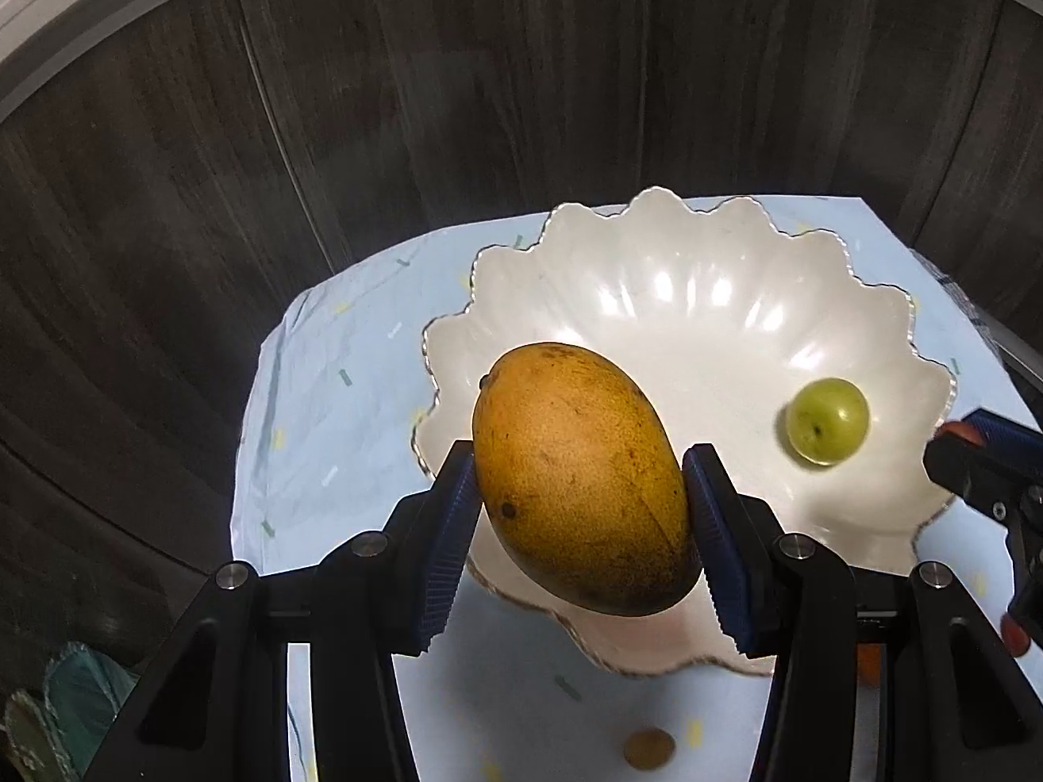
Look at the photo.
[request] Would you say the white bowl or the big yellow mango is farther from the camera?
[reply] the white bowl
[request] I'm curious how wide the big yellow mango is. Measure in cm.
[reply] 4.6 centimetres
